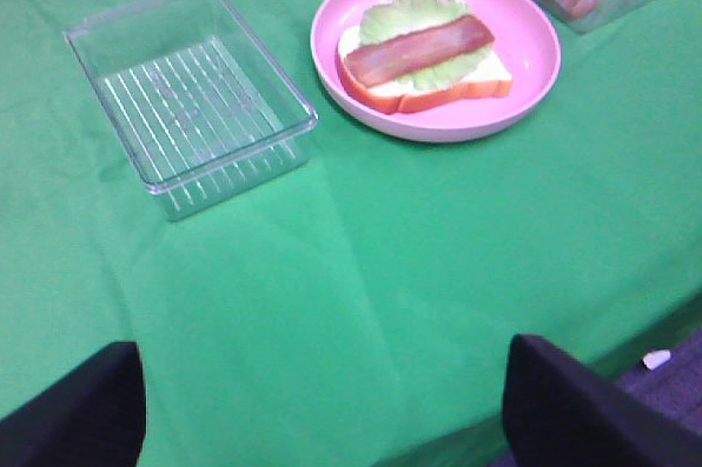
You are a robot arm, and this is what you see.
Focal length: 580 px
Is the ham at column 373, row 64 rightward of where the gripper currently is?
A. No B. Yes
B
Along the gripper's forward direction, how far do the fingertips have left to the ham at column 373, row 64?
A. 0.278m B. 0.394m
B
